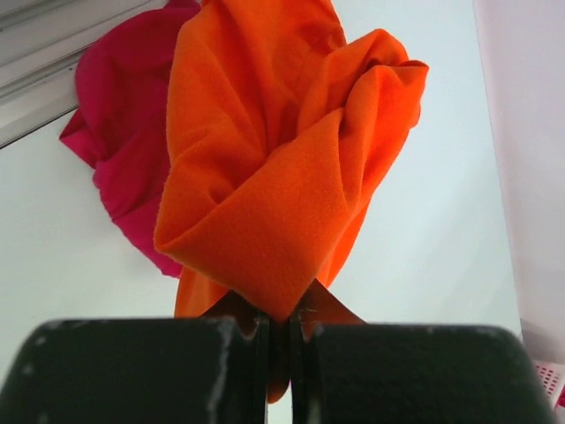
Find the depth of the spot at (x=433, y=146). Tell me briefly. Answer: Estimated at 48.6cm.
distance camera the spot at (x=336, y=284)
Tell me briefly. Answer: About 40.9cm.
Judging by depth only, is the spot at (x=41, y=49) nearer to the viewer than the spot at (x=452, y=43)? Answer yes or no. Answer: yes
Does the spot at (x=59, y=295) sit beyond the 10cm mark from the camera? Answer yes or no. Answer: yes
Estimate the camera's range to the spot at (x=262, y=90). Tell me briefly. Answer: About 13.2cm from the camera.
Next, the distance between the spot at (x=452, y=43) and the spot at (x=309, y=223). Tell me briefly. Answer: Best guess: 49.7cm.
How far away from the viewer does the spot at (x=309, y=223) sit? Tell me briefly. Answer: Estimated at 10.2cm.
